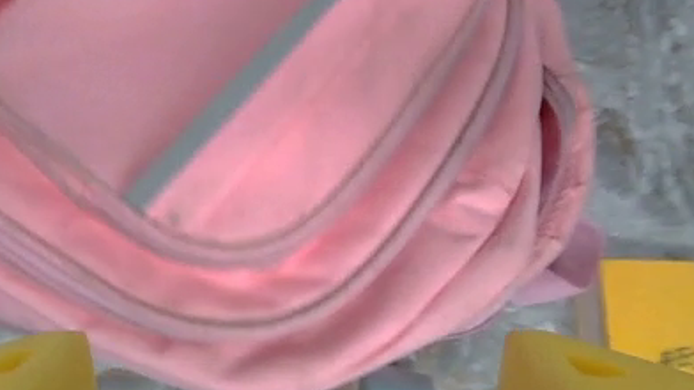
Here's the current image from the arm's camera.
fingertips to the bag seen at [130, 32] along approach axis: 18.2 cm
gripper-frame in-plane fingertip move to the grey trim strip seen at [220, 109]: Left: 2.8 cm, down: 3.9 cm
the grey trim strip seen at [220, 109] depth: 25.6 cm
